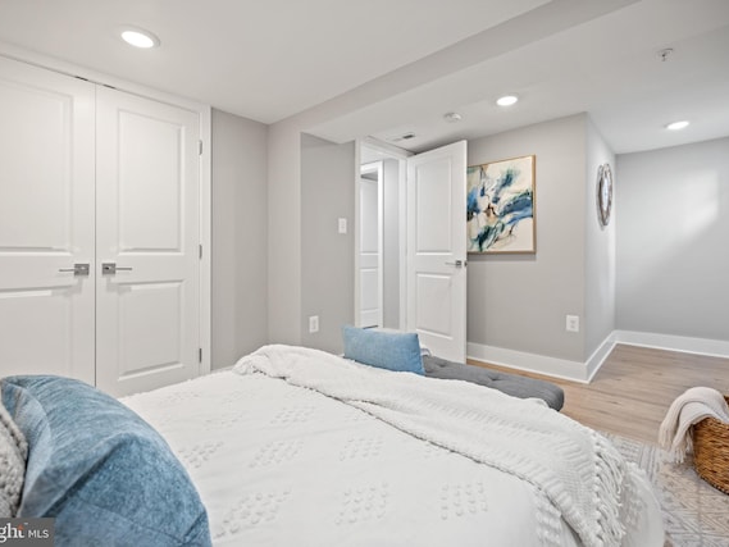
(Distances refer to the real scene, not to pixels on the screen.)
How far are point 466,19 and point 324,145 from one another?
163 centimetres

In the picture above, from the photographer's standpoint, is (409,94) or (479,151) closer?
(409,94)

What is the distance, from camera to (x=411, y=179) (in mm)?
4170

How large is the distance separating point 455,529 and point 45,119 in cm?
294

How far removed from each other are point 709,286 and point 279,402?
4956 millimetres

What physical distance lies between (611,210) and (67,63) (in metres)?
5.12

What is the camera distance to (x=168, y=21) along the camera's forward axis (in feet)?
6.34

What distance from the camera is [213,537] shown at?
28.2 inches

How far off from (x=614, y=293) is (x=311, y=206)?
155 inches

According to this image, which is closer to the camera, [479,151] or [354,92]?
[354,92]

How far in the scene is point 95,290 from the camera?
2.48 metres

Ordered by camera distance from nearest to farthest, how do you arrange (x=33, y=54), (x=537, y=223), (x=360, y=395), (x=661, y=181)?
1. (x=360, y=395)
2. (x=33, y=54)
3. (x=537, y=223)
4. (x=661, y=181)

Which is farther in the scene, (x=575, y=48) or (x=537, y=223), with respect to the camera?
(x=537, y=223)

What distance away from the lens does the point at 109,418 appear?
2.27 ft

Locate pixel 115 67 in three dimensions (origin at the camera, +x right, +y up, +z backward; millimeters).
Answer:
(-1531, 1273, -2414)

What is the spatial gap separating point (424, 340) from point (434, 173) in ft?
5.72

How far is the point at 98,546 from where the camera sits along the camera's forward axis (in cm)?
53

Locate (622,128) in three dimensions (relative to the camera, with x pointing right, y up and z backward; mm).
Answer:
(2517, 1412, -3667)

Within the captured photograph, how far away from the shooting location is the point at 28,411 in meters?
0.76

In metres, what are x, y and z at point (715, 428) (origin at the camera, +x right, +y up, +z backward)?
(1.65, -0.73, -1.75)

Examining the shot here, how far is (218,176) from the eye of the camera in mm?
3053

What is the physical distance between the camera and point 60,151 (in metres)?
2.36

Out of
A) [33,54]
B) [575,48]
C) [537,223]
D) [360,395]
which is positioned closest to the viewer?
[360,395]
